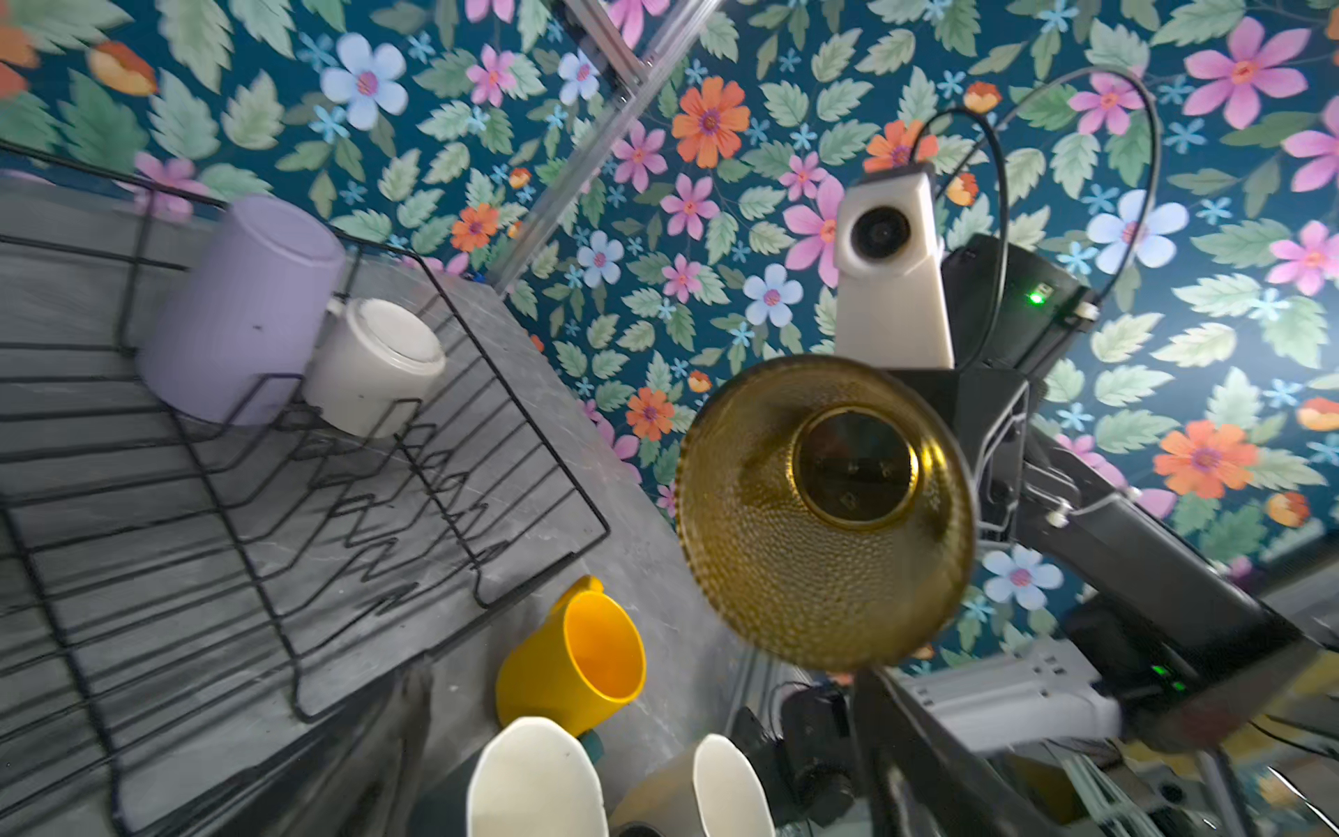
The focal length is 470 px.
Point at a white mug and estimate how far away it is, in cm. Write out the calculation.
Position in the image: (379, 364)
Endpoints: (354, 435), (397, 305)
Size in the image = √((397 − 354)² + (435 − 305)²) = 137 px
Actual size ≈ 10.8 cm
Depth = focal length × actual size ÷ size in the image = 470 × 10.8 ÷ 137 = 37.1 cm
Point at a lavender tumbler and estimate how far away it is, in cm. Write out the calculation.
Position in the image: (239, 321)
Endpoints: (190, 416), (304, 212)
Size in the image = √((304 − 190)² + (416 − 212)²) = 234 px
Actual size ≈ 14.6 cm
Depth = focal length × actual size ÷ size in the image = 470 × 14.6 ÷ 234 = 29.3 cm
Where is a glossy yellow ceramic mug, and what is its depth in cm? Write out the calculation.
Position in the image: (574, 672)
Endpoints: (532, 634), (612, 714)
Size in the image = √((612 − 532)² + (714 − 634)²) = 113 px
Actual size ≈ 7.8 cm
Depth = focal length × actual size ÷ size in the image = 470 × 7.8 ÷ 113 = 32.4 cm
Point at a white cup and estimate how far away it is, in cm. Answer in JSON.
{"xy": [699, 797], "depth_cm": 32.1}
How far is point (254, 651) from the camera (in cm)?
27.9
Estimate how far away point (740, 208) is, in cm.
72.8
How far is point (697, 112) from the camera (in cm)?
73.4
